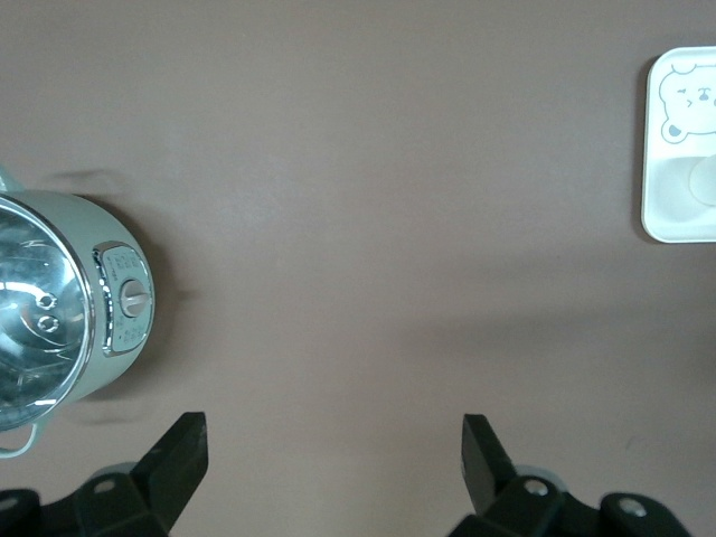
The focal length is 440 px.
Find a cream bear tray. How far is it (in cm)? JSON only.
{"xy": [679, 137], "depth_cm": 50.6}
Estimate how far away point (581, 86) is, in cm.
50.6
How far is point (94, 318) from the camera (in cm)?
41.8
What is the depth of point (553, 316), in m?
0.535
